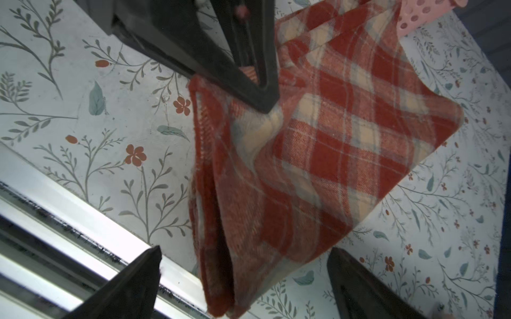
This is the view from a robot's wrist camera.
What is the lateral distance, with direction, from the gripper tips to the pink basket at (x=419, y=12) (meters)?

0.27 right

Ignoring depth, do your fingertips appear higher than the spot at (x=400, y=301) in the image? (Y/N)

Y

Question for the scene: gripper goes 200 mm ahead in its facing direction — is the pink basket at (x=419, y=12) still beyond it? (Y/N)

Y

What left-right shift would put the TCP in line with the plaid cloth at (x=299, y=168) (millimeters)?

57 right

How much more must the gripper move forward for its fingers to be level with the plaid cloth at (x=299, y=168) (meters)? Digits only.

0.12

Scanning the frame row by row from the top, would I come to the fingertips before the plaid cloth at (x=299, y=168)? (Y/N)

N

